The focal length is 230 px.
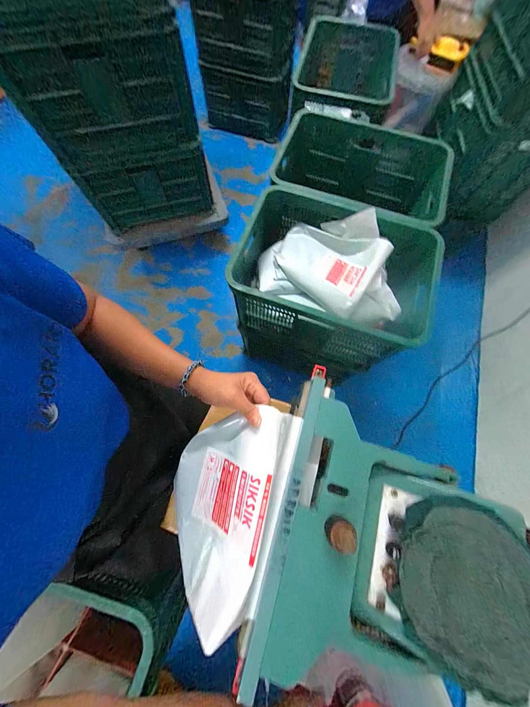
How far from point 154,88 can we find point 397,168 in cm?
86.9

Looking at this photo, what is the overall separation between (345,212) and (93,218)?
3.713 ft

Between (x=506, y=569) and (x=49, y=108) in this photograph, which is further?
(x=49, y=108)

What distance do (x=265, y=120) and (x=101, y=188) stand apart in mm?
1243

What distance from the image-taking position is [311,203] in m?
0.698

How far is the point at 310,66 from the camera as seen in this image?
119.4cm

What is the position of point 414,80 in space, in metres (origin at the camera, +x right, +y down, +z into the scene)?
(0.671, -1.224, 1.048)

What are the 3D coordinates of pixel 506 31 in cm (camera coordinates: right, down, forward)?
(78.5, -104.9, 75.9)

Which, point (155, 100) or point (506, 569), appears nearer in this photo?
point (506, 569)

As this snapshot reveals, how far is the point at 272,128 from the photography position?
1556mm

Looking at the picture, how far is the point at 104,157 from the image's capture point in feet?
2.806

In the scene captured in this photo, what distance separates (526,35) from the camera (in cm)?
73.3

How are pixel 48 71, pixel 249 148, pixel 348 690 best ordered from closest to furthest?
pixel 348 690 < pixel 48 71 < pixel 249 148

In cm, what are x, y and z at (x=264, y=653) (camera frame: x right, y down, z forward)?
(-0.1, 33.0, 25.7)

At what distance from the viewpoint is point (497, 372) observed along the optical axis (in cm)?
95.8

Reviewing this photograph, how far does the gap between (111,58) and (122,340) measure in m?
0.882

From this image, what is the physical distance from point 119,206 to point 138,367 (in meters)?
1.043

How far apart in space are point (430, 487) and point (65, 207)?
1.691m

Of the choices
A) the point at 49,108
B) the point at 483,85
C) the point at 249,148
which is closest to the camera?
the point at 49,108

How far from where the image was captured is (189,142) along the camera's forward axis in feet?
2.859

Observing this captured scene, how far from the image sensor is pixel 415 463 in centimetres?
31.2

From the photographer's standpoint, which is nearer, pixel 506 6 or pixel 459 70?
pixel 506 6

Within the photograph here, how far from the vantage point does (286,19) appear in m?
1.421
